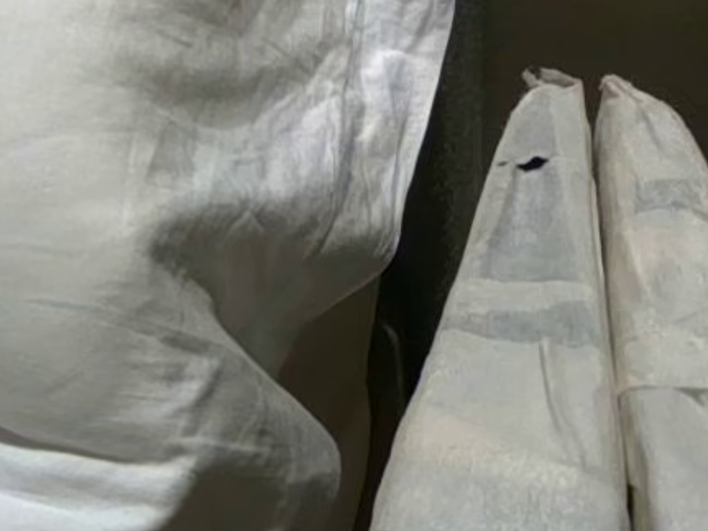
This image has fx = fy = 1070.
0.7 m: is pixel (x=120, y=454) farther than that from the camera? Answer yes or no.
no
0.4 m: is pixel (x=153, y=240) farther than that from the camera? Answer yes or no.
no
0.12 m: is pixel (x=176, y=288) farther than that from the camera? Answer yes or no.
yes
